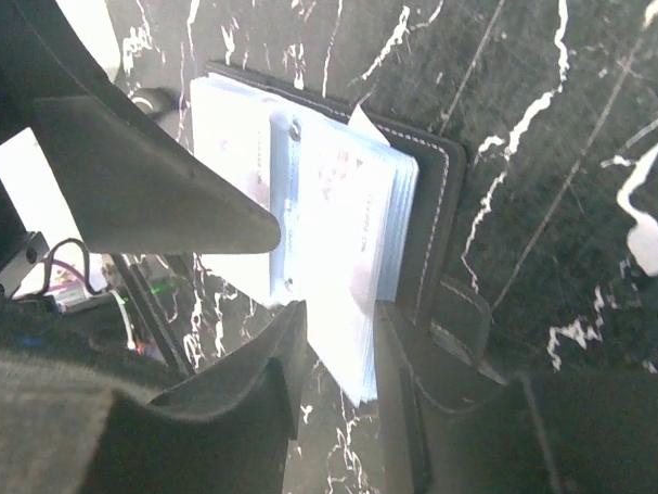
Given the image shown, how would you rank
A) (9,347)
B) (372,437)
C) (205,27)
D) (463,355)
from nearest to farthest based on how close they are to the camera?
(9,347) → (463,355) → (372,437) → (205,27)

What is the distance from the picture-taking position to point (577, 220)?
10.8 centimetres

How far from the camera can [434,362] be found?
3.52 inches

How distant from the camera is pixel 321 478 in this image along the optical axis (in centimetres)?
25.5

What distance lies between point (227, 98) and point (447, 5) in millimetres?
106

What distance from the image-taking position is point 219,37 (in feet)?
0.724

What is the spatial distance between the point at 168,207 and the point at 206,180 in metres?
0.018

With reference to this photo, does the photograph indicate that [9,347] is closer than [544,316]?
Yes

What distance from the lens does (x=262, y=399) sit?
0.073 m

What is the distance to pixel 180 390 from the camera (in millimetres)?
78

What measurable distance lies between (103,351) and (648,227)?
117 mm

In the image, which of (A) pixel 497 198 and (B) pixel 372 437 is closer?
(A) pixel 497 198

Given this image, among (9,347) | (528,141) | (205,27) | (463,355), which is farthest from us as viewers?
(205,27)

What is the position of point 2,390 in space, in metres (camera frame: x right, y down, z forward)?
(-0.023, 0.010, 0.034)

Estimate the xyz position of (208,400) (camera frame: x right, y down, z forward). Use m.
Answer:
(-0.018, 0.023, 0.071)

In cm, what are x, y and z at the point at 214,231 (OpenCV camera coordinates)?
(-4.2, -0.6, 17.6)

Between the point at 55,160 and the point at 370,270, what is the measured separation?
112 millimetres

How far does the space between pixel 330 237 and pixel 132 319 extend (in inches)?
15.57

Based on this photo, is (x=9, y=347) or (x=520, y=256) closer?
(x=9, y=347)

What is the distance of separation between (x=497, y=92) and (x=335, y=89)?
0.065m

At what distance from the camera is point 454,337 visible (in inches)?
5.88

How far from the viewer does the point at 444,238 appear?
0.465ft

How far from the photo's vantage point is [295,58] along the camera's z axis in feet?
0.587
